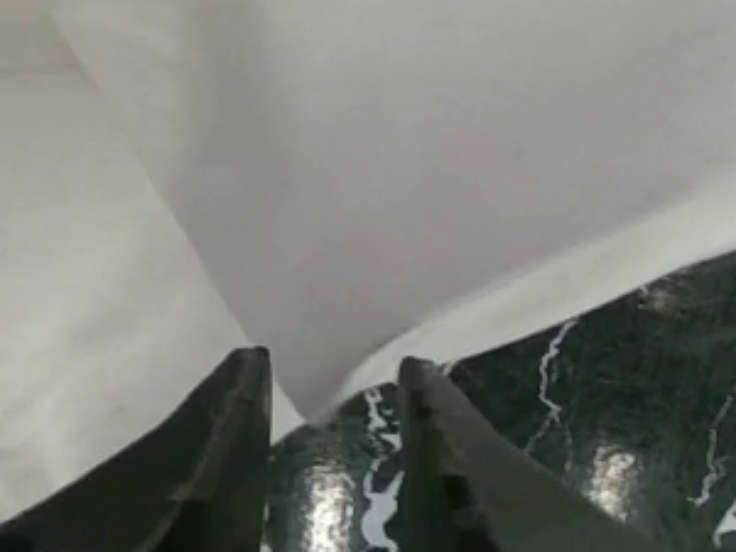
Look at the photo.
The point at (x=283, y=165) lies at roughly 18.3 cm from the camera.
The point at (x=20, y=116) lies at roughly 17.3 cm from the camera.
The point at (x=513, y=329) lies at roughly 20.6 cm from the camera.
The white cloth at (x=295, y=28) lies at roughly 17.5 cm from the camera.
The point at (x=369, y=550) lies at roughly 25.9 cm from the camera.
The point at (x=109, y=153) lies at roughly 17.8 cm from the camera.
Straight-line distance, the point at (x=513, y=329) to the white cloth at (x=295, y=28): 7.9 cm.
